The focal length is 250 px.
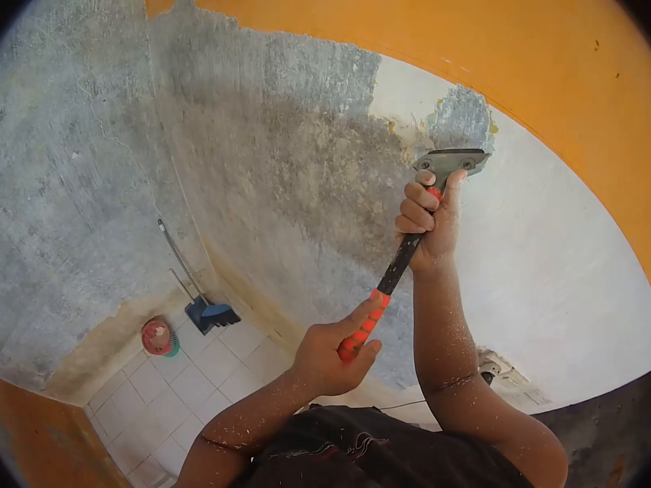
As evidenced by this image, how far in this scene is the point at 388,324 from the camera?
65.1 centimetres

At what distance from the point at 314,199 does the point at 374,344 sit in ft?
1.185

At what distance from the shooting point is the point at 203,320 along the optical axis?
173.2 centimetres

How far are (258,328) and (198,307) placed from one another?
1.725ft

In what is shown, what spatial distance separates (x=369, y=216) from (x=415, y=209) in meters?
0.208

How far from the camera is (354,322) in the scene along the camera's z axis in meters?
0.266

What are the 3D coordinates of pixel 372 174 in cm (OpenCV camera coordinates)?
(7.9, -11.6, 40.3)

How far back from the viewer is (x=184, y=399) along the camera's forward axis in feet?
4.565

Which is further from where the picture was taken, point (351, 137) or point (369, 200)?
point (369, 200)

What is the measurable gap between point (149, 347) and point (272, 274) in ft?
4.025

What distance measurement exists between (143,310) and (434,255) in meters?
1.872

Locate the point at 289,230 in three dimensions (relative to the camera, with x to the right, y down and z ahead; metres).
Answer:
(-0.100, -0.039, 0.692)

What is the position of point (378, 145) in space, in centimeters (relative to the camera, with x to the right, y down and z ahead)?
(8.2, -15.2, 35.9)

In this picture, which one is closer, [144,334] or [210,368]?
[144,334]

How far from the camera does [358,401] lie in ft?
4.285

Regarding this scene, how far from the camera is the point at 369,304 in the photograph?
0.867 feet

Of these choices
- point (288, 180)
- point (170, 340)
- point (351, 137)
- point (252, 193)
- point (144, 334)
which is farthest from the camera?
point (170, 340)

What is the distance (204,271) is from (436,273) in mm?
1812

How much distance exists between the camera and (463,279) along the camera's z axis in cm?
40.8

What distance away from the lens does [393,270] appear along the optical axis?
27.7 cm

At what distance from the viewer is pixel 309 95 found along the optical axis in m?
0.370

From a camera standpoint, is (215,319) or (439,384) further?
(215,319)

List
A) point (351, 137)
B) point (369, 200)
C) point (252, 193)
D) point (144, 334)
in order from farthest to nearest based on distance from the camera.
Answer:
point (144, 334) > point (252, 193) > point (369, 200) > point (351, 137)
